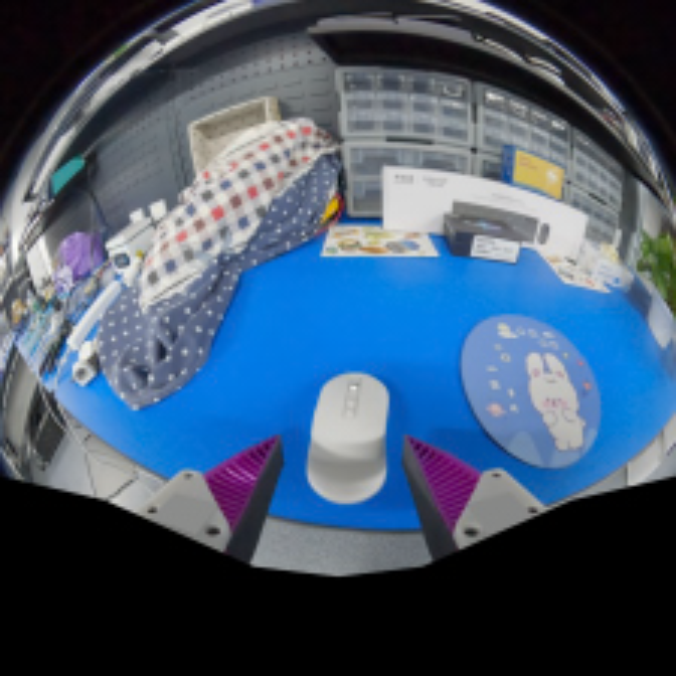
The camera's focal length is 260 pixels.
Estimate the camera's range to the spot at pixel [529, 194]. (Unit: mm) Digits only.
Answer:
378
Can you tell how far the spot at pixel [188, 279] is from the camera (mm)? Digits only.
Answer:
363
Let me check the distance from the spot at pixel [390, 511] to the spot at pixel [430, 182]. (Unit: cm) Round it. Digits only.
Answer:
52
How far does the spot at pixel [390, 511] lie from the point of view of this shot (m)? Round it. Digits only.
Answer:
0.17
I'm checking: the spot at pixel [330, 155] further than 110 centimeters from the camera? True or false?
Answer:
False.
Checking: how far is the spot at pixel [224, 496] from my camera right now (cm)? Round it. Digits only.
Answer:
8
